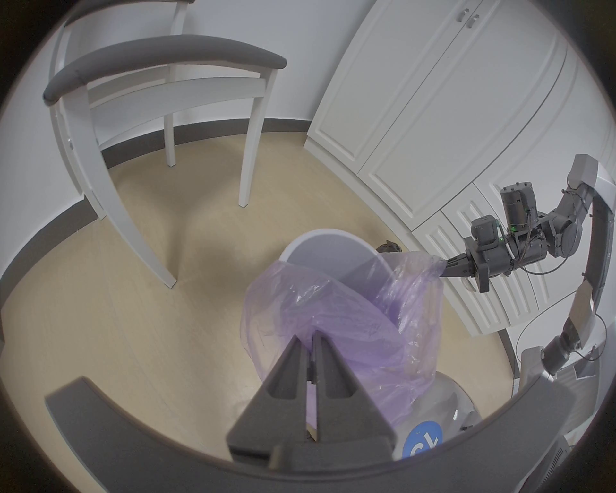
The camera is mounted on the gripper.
### Is distance camera to the surface at (212,354) smaller than 720 millimetres? Return JSON.
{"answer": true}

### Is distance camera to the surface at (196,204) smaller than 1000 millimetres? Return JSON.
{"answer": true}

### Is distance camera to the surface at (354,183) smaller than 1700 millimetres? Return JSON.
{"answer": true}

